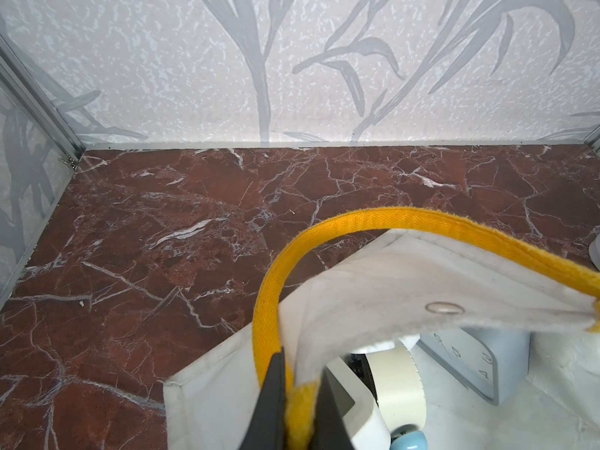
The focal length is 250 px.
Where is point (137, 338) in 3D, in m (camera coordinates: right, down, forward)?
(-0.207, 0.135, 0.319)

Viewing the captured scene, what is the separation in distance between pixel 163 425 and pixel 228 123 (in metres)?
0.467

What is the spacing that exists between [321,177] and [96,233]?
1.266 feet

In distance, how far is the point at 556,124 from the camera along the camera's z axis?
0.601 meters

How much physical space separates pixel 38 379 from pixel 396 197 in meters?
0.559

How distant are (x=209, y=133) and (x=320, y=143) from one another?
0.769ft

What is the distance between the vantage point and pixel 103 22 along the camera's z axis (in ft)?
1.207

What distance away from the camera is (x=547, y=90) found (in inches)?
20.89

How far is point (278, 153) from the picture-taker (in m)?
0.513

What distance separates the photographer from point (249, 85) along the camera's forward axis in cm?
46.2

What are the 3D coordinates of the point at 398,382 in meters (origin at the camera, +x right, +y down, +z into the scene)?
(0.088, 0.132, 0.227)

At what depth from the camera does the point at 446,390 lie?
281 millimetres

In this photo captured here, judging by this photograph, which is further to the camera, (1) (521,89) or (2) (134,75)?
(1) (521,89)

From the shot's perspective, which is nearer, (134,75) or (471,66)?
(134,75)

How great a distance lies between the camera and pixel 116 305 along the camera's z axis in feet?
1.109

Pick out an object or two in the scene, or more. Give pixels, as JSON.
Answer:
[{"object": "yellow handle", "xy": [407, 225]}]

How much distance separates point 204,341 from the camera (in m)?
0.323
